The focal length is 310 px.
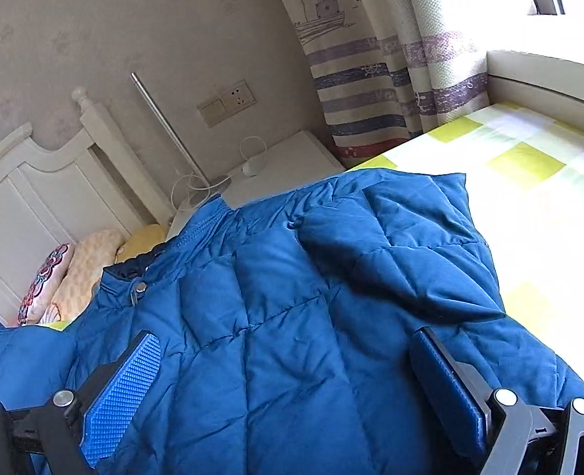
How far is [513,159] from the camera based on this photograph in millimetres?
197

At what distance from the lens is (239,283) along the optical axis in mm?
195

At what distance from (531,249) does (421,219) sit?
2.83 inches

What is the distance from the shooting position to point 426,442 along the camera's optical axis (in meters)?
0.084

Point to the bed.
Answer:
(558, 198)

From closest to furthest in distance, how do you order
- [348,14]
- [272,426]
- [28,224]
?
[272,426] < [348,14] < [28,224]

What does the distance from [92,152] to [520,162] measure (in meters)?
1.117

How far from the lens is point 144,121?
87.4 centimetres

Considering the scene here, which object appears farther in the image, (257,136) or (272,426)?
(257,136)

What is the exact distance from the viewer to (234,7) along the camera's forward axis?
0.745 m

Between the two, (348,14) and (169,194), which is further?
(169,194)

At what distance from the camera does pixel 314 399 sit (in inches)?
4.76

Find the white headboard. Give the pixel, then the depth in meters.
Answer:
(31, 198), 0.867 meters

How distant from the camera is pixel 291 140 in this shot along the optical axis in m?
0.953

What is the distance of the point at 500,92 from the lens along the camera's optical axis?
0.925ft

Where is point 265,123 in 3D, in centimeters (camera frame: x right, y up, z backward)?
(-8.5, 38.0, -96.1)

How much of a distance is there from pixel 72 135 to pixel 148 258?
860mm

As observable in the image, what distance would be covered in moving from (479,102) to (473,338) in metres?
0.329

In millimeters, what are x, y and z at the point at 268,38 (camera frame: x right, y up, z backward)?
(-72, 634, -820)
